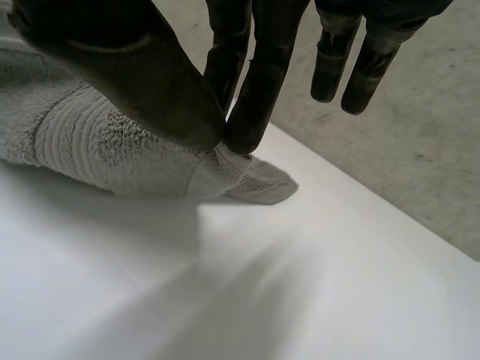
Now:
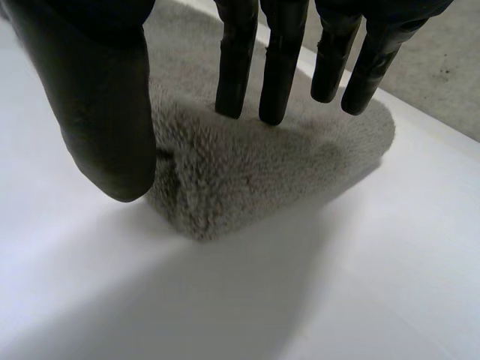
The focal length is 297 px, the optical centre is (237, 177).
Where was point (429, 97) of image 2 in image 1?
[313, 135]
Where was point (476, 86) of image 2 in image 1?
[345, 129]
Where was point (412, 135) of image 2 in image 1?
[287, 167]
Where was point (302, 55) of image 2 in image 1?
hidden
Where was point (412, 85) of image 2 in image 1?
[300, 124]
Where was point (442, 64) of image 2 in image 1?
[320, 109]
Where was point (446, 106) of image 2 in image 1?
[325, 143]
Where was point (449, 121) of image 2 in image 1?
[328, 156]
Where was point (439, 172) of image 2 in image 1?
[298, 199]
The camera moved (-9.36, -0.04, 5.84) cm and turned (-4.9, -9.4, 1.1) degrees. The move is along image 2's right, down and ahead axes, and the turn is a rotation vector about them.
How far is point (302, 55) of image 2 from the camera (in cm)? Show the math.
Same point in image 1: hidden, so can't triangulate
Estimated depth ~ 61.3 cm
